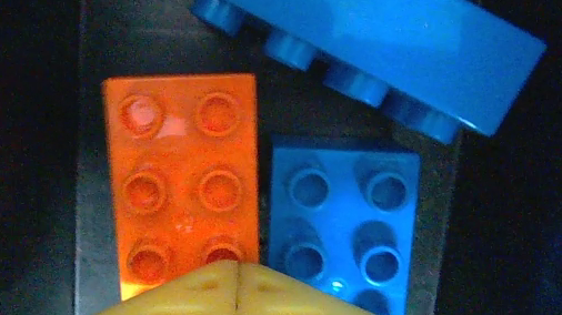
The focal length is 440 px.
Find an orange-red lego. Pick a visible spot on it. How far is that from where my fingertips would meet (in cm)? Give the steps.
Where the fingertips would meet: at (238, 285), depth ≈ 9.4 cm
Orange-red lego: at (181, 178), depth ≈ 9.2 cm
Ahead = object depth - fingertip depth = 9.2 - 9.4 = -0.2 cm
Right of the fingertips ≈ -1.2 cm
Down from the fingertips ≈ -2.3 cm
Total distance = sqrt(ahead^2 + right^2 + down^2) = sqrt((-0.2)^2 + (-1.2)^2 + (-2.3)^2) = 2.6 cm
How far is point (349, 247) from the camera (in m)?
0.098
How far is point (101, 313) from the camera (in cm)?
6.9
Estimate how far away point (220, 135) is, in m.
0.088
